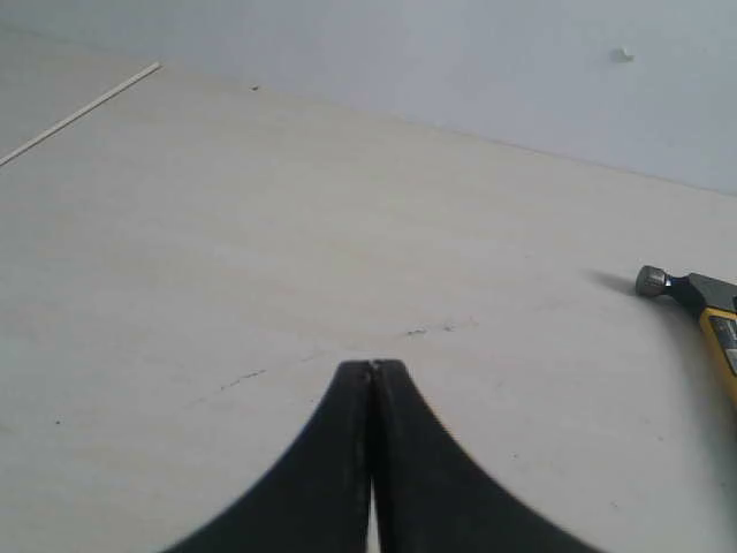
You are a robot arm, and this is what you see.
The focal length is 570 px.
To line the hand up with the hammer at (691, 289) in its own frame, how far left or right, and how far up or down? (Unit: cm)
24.8 centimeters to the right / 11.1 centimeters down
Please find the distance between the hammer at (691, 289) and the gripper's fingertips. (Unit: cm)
40.6 centimeters
